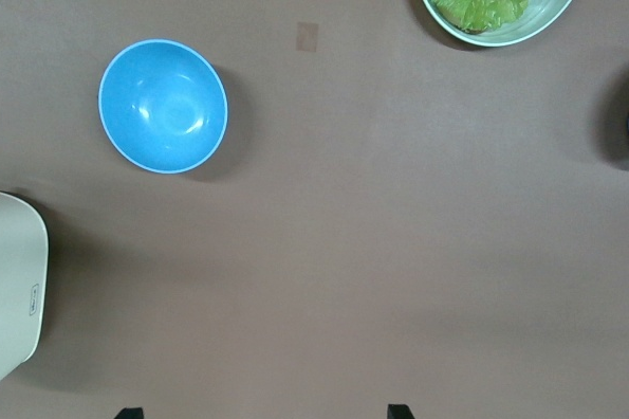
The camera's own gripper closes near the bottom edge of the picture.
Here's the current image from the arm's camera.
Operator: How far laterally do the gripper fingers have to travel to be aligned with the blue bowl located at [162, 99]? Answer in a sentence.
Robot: My estimate is 14.1 cm left.
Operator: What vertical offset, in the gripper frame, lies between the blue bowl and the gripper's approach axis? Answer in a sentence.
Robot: Moving 21.6 cm up aligns it.
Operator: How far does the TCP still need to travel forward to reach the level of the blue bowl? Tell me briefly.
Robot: 32.3 cm in the pointing direction.
